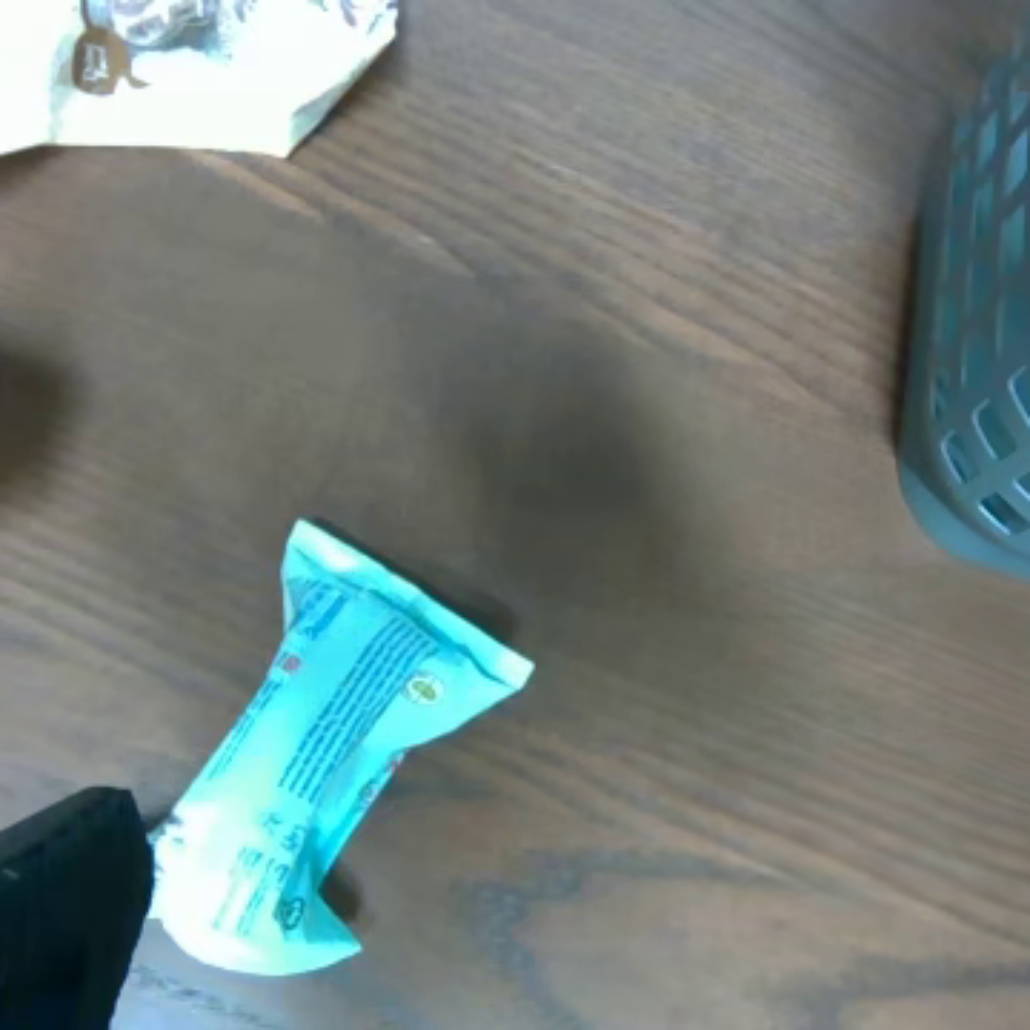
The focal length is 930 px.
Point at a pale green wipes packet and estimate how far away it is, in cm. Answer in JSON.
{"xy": [387, 670], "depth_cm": 25.9}
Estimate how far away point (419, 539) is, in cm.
31.7
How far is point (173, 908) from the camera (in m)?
0.23
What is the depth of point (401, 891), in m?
0.28
